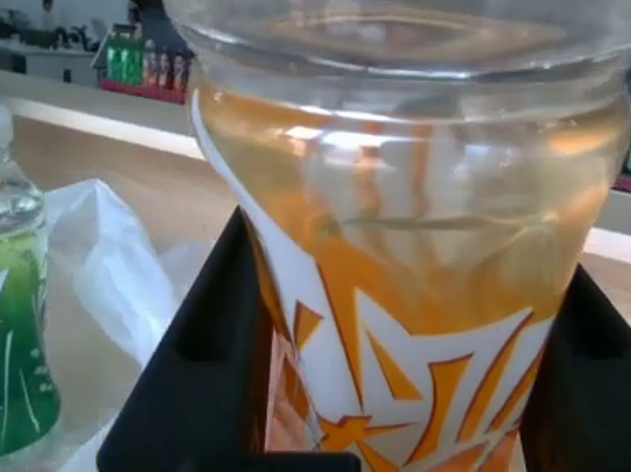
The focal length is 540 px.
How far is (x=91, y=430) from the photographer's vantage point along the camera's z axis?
31.0 centimetres

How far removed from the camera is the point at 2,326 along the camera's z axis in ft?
0.870

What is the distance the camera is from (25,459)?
28.9 centimetres

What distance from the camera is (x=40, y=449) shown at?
29.5 centimetres

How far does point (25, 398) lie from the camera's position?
0.948 ft

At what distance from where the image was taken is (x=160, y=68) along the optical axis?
6.837ft

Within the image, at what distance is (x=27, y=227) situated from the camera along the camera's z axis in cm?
26.4

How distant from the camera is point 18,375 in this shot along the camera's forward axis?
0.283 metres

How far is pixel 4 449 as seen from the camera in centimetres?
28.4
